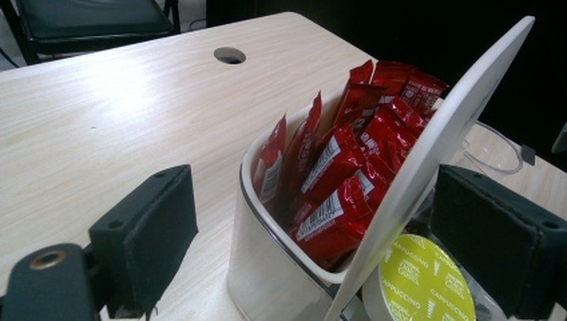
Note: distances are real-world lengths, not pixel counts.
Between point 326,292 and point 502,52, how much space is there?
97 mm

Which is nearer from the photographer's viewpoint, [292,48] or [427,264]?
[427,264]

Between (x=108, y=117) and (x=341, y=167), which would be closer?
(x=341, y=167)

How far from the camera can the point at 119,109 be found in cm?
32.1

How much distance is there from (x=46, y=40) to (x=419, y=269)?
3.253 feet

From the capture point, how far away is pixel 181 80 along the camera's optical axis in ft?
1.233

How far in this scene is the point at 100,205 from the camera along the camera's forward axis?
24.5cm

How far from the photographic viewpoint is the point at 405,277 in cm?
13.3

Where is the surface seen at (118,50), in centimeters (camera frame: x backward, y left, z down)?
(-39.0, 22.3, -14.9)

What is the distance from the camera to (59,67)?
34.4 centimetres

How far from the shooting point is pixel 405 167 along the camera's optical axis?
6.0cm

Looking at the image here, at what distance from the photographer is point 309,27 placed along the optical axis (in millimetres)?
575

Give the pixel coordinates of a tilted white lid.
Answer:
(433, 146)

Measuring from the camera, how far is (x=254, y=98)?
0.387 m

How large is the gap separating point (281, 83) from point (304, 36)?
0.566 feet

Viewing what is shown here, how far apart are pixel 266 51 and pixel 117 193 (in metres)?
0.325

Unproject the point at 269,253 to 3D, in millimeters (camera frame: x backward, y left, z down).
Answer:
(-133, 6, 43)

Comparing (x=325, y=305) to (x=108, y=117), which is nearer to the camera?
(x=325, y=305)
